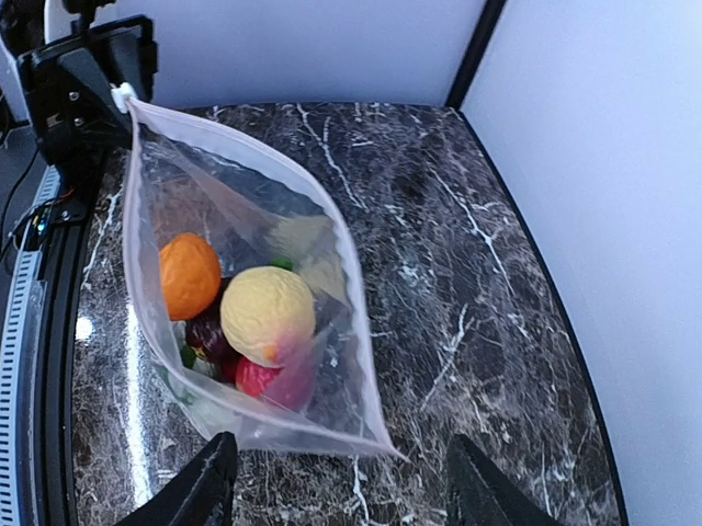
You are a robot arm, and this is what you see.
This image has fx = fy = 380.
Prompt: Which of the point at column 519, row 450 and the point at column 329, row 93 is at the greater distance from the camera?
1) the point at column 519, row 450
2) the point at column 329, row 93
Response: 2) the point at column 329, row 93

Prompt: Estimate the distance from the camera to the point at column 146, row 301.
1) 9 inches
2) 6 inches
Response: 2) 6 inches

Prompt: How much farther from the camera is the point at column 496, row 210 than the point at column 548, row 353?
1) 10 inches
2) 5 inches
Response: 2) 5 inches

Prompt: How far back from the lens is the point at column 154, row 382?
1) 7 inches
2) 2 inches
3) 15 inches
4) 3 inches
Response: 3) 15 inches

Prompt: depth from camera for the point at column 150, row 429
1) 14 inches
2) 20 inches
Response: 1) 14 inches

